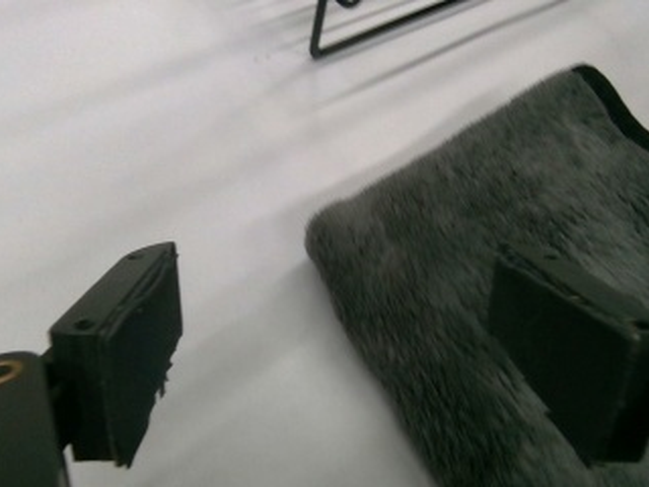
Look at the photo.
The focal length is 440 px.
**Work out whether point (140, 392) or point (173, 149) is the more distant one.**
point (173, 149)

**Along the viewing direction, how far away is the fuzzy grey towel at (508, 234)?**
approx. 157 mm

